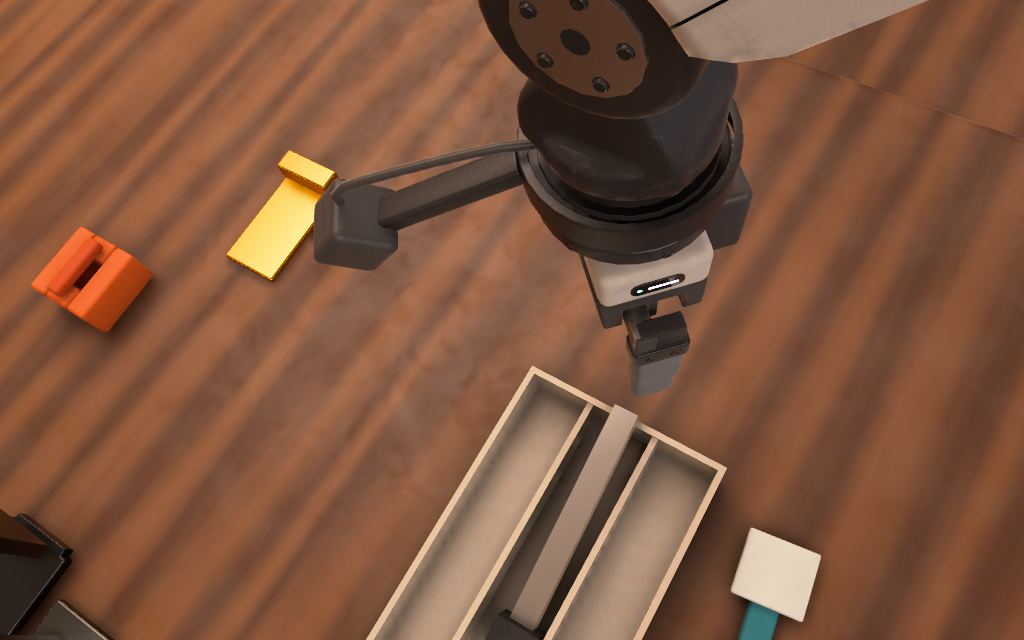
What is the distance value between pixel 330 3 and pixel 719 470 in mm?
550

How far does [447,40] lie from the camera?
676mm

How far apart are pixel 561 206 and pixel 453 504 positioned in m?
0.298

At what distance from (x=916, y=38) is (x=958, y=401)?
0.358m

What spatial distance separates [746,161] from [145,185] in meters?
0.504

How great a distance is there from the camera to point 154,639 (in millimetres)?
503

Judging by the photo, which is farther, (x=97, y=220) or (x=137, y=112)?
(x=137, y=112)

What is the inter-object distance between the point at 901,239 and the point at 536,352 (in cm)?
27.7

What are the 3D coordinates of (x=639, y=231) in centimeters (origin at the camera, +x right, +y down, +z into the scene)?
(3.7, -2.6, 22.1)

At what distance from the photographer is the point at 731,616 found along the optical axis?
1.528 ft

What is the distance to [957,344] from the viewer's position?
1.685 ft

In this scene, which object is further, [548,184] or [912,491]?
[912,491]

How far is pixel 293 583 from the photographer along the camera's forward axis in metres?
0.506

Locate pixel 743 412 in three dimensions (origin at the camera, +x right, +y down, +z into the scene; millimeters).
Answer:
(157, 63, 514)

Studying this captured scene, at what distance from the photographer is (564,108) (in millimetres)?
200

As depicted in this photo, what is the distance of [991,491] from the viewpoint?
0.475 m

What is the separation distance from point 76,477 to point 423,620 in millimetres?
284

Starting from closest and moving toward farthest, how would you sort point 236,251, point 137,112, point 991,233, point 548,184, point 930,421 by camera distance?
point 548,184
point 930,421
point 991,233
point 236,251
point 137,112

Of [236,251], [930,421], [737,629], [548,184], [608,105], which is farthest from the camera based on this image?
[236,251]

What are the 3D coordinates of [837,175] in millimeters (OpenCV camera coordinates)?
(247, -110, 575)

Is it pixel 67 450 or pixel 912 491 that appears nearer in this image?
pixel 912 491

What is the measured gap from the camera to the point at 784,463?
0.497m

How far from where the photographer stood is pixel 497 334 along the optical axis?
22.00 inches
